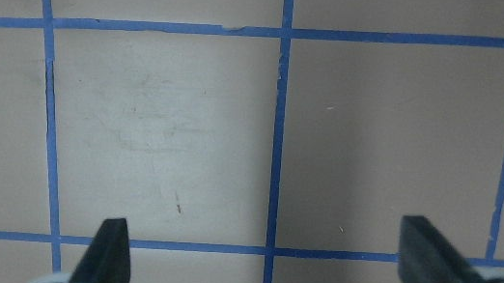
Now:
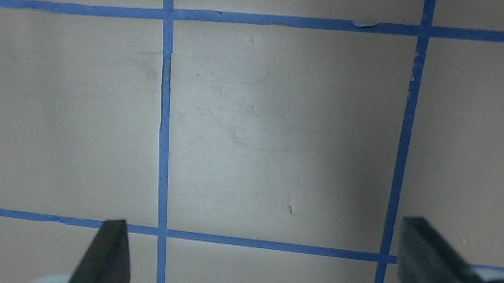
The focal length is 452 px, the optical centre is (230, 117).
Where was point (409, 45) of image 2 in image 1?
[274, 47]
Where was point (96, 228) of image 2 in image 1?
out of view
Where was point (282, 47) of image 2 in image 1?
[158, 52]
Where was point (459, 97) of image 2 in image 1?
[322, 92]
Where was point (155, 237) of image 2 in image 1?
[49, 244]
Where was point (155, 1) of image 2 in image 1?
[35, 11]
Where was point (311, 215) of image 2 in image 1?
[199, 213]
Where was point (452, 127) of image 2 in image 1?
[319, 121]
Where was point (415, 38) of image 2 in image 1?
[278, 39]
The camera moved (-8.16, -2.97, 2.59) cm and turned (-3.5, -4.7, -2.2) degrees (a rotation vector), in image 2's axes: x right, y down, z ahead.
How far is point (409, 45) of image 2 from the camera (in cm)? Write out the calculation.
In image 1: (274, 47)
Lens distortion: small
Without the rotation = (274, 47) rotated by (3.5, 4.7, 2.2) degrees = (316, 20)
Disparity in x = 316 - 409 = -93 px
Pixels from centre = 316 - 230 = 86 px
Depth = (focal length · move right - pixels from centre · move ahead) / disparity = (452 · (-8.16) - 86 · 2.59) / (-93) = (-3688.32 - 222.74) / (-93) = -3911.06 / (-93) = 42.1 cm
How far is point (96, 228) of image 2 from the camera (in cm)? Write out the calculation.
In image 1: out of view, so can't triangulate
Depth ≈ 51.0 cm
